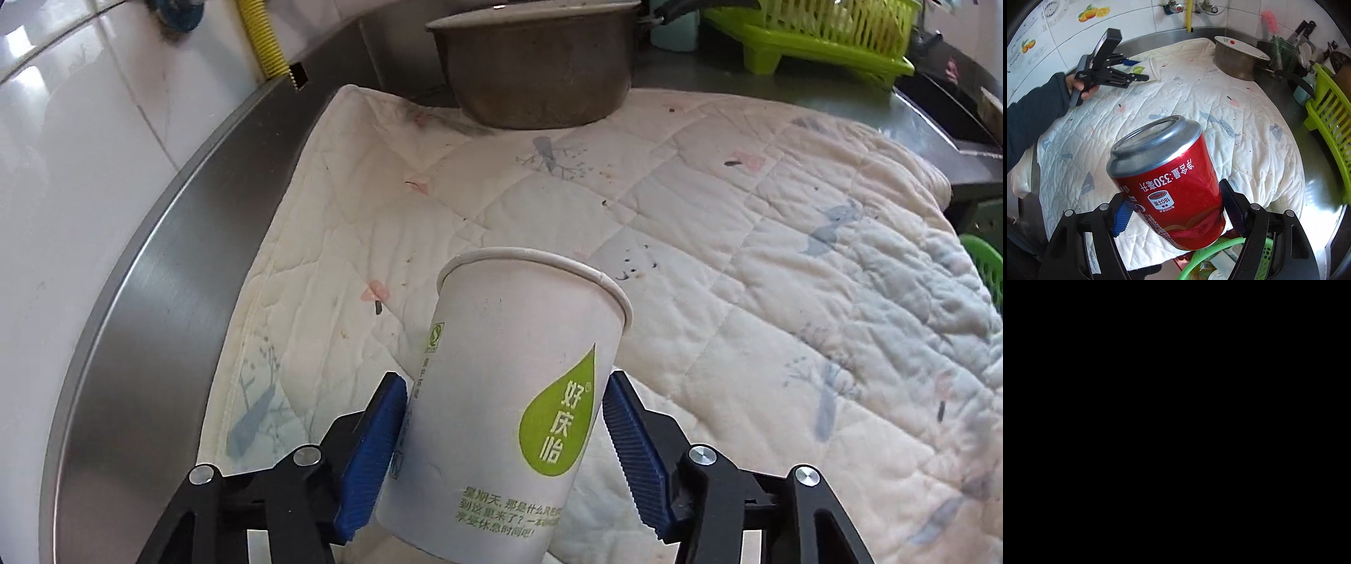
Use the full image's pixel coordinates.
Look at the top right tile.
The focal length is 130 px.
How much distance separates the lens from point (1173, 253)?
15.4 cm

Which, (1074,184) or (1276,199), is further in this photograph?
(1074,184)

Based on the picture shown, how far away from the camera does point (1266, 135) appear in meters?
0.228

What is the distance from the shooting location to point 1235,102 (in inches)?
11.00

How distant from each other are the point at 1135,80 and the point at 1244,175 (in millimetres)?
299

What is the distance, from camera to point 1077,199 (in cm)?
19.3

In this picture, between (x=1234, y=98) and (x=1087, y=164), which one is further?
(x=1234, y=98)

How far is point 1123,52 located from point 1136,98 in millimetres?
192

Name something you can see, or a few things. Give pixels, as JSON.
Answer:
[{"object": "green basket", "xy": [1222, 256]}]

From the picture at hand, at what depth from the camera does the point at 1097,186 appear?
20.7cm

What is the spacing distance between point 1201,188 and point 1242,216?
0.107ft

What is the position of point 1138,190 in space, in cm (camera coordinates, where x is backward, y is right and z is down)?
(-6.5, -2.1, 2.3)

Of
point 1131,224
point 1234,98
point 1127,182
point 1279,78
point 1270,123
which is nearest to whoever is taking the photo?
point 1127,182

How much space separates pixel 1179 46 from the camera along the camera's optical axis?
376 mm

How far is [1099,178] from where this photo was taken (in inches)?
8.45

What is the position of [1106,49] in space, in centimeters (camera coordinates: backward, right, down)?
(-16.7, -13.3, -17.9)

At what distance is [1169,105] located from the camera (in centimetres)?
28.6

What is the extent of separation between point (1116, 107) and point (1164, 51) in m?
0.264
